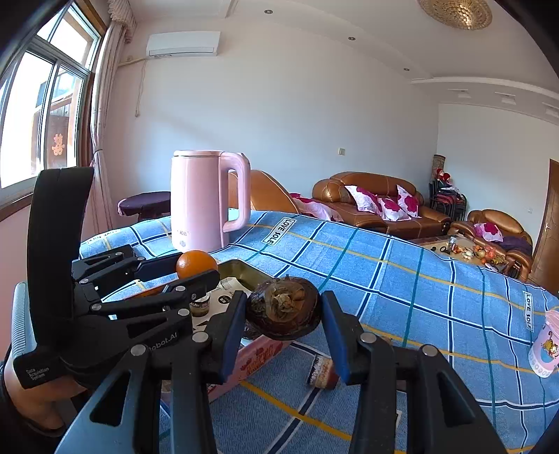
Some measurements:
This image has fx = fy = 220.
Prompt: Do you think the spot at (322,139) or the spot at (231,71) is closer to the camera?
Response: I'd say the spot at (231,71).

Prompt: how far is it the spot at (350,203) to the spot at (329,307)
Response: About 2.39 m.

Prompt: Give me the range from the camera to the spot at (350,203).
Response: Its depth is about 2.33 m.

